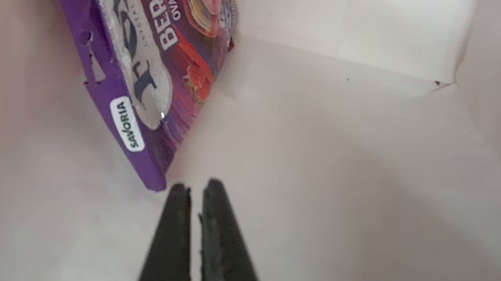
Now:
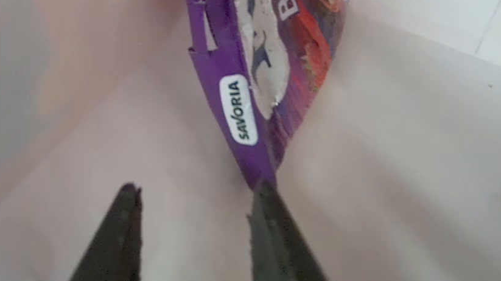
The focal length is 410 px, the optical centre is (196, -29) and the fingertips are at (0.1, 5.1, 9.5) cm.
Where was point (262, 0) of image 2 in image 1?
[143, 36]
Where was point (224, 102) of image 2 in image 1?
[116, 119]
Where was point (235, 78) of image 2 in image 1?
[121, 99]
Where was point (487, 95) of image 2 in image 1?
[346, 88]
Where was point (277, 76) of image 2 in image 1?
[162, 94]
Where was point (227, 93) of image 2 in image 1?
[117, 112]
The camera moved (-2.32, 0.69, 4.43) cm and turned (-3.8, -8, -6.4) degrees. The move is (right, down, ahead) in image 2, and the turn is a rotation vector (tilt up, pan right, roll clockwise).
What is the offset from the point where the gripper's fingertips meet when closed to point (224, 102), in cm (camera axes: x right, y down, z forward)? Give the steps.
In image 1: (116, 119)
Lens distortion: small
With the camera's turn undone = (116, 119) rotated by (3.8, 8, 6.4) degrees = (161, 80)
Shift in x = 161 - 224 = -63 px
Pixels from centre = 161 - 196 = -35 px
Depth = (focal length × move right - pixels from centre × move ahead) / shift = (410 × (-2.32) - (-35) × 4.43) / (-63) = (-951.2 - (-155.05)) / (-63) = -796.15 / (-63) = 12.6 cm
Right of the camera ≈ 0.9 cm
Down from the camera ≈ 3.8 cm
Offset = (right, down, depth) - fingertips = (0.9, 3.8, 12.6) - (0.1, 5.1, 9.5) = (0.8, -1.3, 3.1) cm
Between the fingers? no
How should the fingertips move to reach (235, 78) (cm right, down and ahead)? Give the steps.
In image 1: (121, 99)
Lens distortion: small
With the camera's turn undone = (121, 99) rotated by (3.8, 8, 6.4) degrees = (168, 62)
Shift in x = 168 - 235 = -67 px
Pixels from centre = 168 - 196 = -28 px
Depth = (focal length × move right - pixels from centre × move ahead) / shift = (410 × (-2.32) - (-28) × 4.43) / (-67) = (-951.2 - (-124.04)) / (-67) = -827.16 / (-67) = 12.3 cm
Right of the camera ≈ 1.2 cm
Down from the camera ≈ 3.0 cm
Offset = (right, down, depth) - fingertips = (1.2, 3.0, 12.3) - (0.1, 5.1, 9.5) = (1.1, -2.1, 2.8) cm
Between the fingers? no
